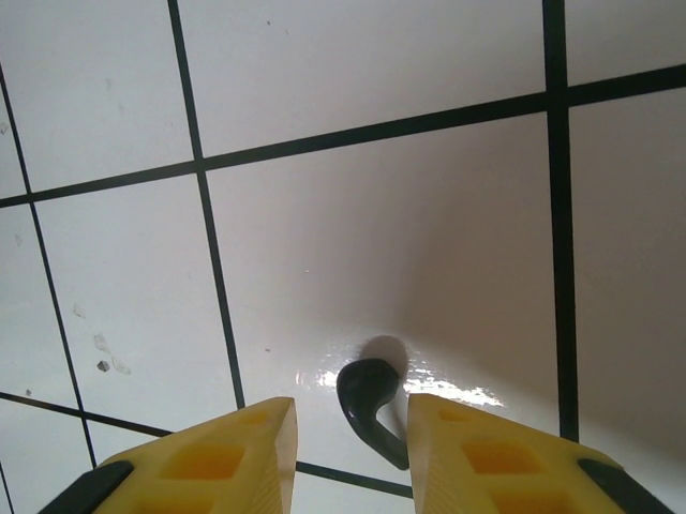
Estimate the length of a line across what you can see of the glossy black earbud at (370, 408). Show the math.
Physical span ≈ 2.4 cm
Endpoints: (365, 359), (375, 450)
Span in pixels = √((375 − 365)² + (450 − 359)²) = 92 px
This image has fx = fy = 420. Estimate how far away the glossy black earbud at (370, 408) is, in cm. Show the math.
Distance from the camera = focal length × physical span ÷ span in pixels = 420 × 2.4 ÷ 92 = 11.0 cm
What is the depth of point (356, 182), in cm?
10.9
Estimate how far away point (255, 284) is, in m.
0.131
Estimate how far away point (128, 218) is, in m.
0.152
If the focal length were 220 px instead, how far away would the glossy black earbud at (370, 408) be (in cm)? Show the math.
Distance from the camera = focal length × physical span ÷ span in pixels = 220 × 2.4 ÷ 92 = 5.7 cm
